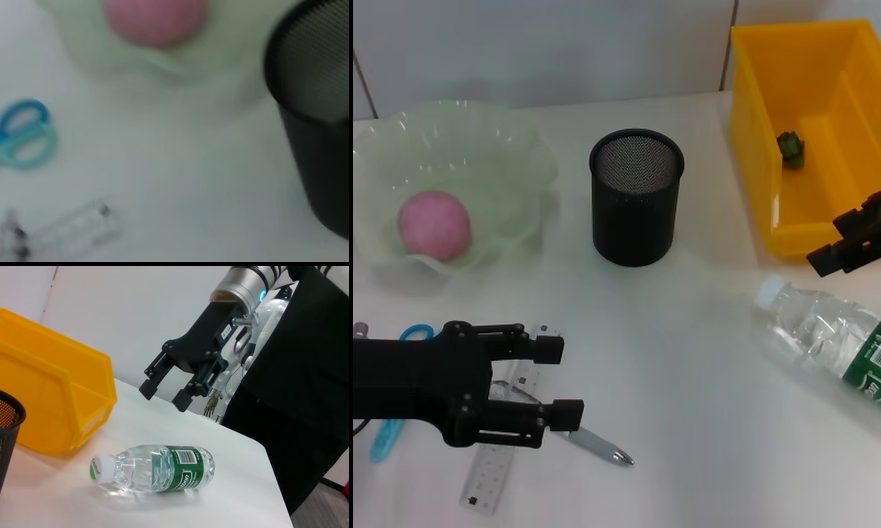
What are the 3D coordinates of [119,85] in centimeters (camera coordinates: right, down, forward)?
(-3.5, -2.9, 47.7)

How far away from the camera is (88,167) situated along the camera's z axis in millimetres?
443

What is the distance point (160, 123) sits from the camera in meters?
0.447

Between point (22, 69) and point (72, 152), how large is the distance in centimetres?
9.1

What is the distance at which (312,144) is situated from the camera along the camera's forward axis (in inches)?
11.59

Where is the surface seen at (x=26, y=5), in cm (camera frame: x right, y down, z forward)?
(-10.8, -9.2, 55.8)

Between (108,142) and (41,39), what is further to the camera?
(41,39)

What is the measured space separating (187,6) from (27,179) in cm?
14.1

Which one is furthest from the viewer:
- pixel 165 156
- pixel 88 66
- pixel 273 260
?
pixel 88 66

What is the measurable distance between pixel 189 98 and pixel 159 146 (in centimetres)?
3.7

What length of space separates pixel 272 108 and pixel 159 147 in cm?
7.0

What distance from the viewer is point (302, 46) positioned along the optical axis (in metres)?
0.328

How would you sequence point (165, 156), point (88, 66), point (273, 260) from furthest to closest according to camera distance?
point (88, 66) → point (165, 156) → point (273, 260)

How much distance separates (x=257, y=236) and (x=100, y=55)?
14.2 centimetres

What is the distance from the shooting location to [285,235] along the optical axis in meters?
0.375

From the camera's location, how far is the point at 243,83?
444 millimetres

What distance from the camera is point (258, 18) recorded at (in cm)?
47.1

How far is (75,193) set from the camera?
0.435 metres

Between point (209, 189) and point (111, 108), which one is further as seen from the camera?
point (111, 108)

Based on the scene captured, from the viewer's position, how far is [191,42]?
47.3cm

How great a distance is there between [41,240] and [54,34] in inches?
6.61

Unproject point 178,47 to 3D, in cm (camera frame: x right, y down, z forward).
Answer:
(0.3, -5.2, 47.2)
